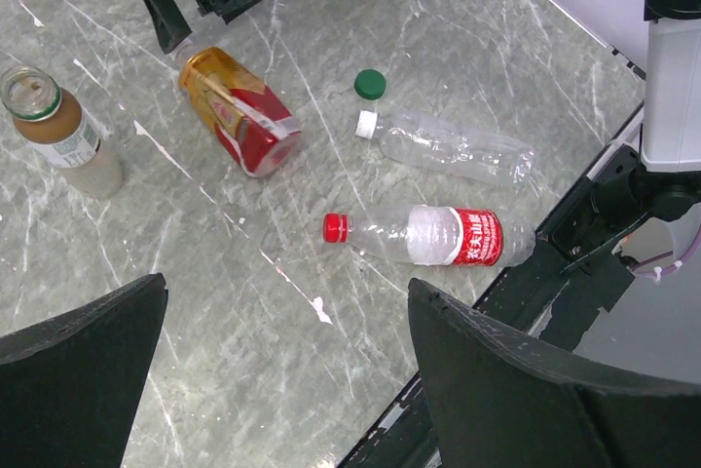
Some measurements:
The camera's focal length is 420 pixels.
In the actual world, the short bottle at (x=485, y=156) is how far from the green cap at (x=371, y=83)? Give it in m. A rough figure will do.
0.17 meters
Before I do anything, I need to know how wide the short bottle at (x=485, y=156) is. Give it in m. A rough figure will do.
0.06 meters
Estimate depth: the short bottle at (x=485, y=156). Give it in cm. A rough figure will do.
48 centimeters
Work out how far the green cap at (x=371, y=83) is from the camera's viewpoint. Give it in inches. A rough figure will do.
21 inches
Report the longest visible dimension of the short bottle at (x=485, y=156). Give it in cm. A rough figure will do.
21 centimeters
